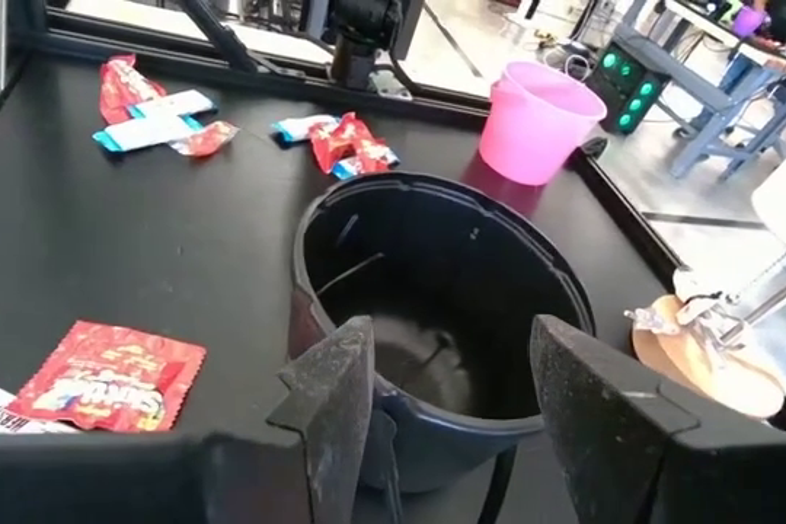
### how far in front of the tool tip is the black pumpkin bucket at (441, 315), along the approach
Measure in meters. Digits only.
0.242

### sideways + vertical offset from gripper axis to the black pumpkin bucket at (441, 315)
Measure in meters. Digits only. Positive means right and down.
0.014, 0.119

